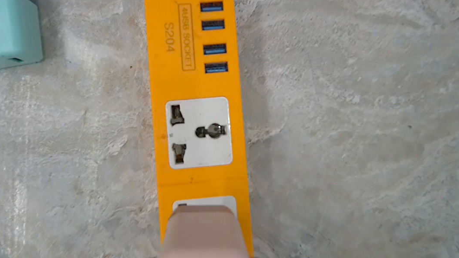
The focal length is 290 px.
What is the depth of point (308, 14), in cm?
19.2
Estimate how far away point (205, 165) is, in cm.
15.5
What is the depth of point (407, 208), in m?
0.192
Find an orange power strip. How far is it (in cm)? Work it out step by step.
Pixel: (190, 7)
Edge pixels: (153, 122), (242, 116)
Size in the image = √((242 - 153)² + (122 - 116)²) = 89 px
True size ≈ 4.8 cm
Depth = focal length × true size / size in the image = 290 × 4.8 / 89 = 15.6 cm
